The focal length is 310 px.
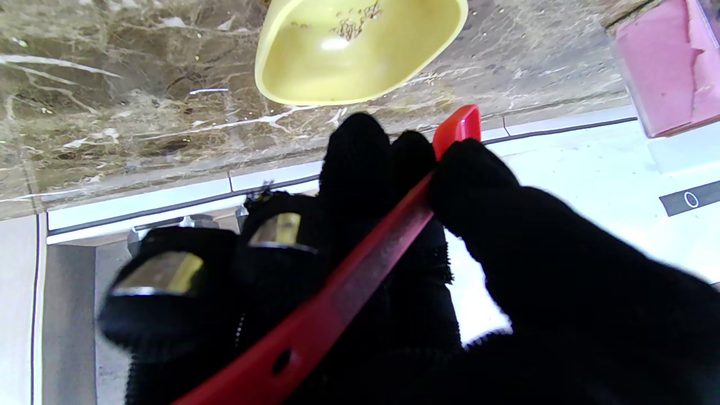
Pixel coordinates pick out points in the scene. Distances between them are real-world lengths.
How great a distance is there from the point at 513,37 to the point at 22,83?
0.32m

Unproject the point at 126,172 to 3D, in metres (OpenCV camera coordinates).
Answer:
(-0.226, -0.029, 0.309)

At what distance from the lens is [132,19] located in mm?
139

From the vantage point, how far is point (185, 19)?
0.482 feet

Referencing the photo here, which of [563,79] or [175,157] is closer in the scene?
[175,157]

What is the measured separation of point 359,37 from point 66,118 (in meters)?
0.20

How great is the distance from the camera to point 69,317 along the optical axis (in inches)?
14.34

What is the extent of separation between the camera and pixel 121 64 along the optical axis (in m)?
0.16

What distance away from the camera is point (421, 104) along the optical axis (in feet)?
1.09

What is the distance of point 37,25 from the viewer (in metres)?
0.13

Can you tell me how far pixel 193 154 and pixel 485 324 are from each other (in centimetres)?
42.4

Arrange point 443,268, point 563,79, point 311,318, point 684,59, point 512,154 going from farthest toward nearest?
point 512,154 → point 563,79 → point 684,59 → point 443,268 → point 311,318

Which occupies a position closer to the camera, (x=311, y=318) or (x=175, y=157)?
(x=311, y=318)

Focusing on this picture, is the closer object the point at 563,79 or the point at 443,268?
the point at 443,268

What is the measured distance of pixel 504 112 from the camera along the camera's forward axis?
17.85 inches

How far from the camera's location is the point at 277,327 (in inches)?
2.43

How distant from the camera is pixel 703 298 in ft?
0.15

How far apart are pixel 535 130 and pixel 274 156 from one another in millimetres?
462

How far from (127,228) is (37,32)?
32.9cm

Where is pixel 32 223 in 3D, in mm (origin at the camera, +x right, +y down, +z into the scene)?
(-408, 28, 389)

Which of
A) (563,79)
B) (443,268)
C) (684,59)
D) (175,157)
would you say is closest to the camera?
(443,268)

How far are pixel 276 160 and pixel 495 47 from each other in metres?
0.27

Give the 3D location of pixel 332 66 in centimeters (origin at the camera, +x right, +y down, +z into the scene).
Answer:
(-1.0, -8.0, 18.4)
